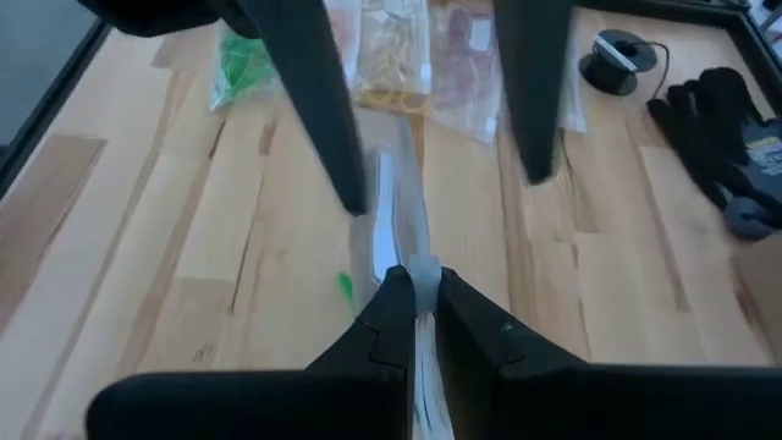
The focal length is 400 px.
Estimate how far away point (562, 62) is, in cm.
8.0
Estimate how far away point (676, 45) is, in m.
0.49
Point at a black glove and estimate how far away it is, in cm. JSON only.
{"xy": [726, 142], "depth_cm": 38.9}
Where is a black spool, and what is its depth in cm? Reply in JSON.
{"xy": [609, 77], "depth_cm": 42.6}
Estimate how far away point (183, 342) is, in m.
0.26
